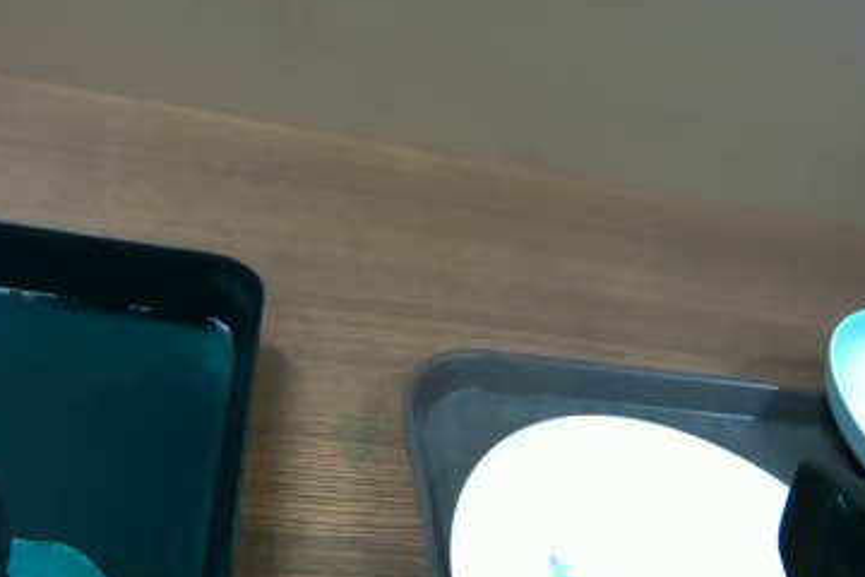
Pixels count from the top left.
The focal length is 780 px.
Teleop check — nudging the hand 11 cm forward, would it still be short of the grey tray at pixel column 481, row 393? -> yes
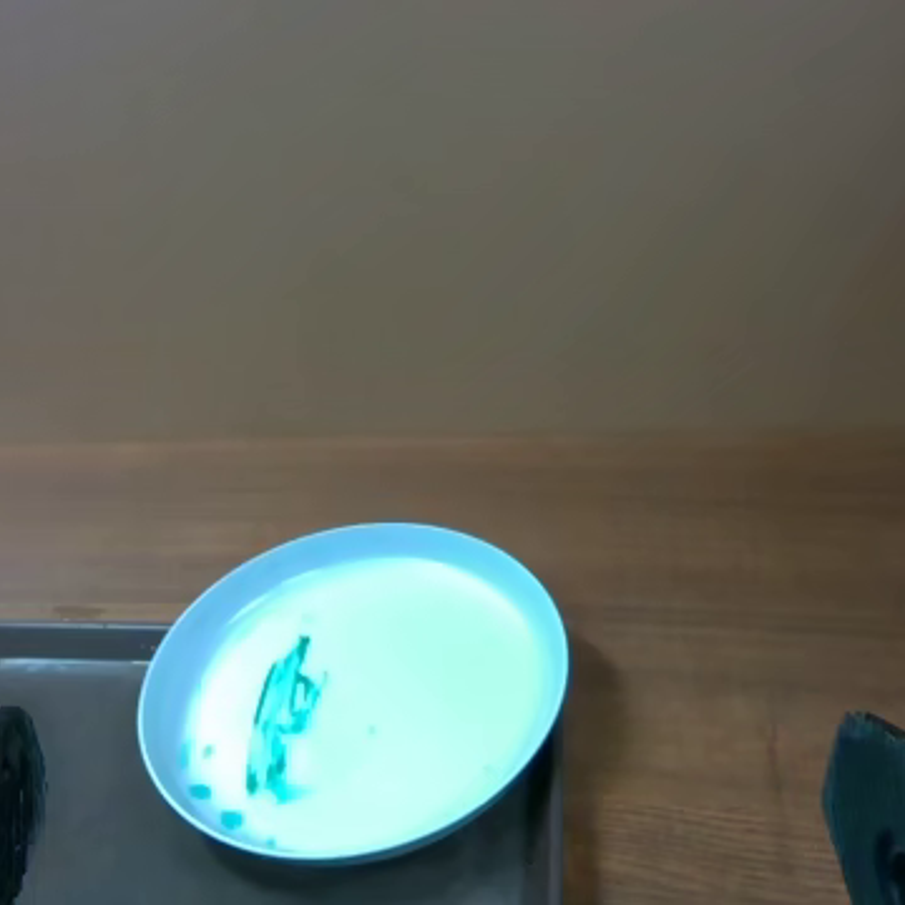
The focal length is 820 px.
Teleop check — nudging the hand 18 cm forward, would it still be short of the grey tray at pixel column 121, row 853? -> no
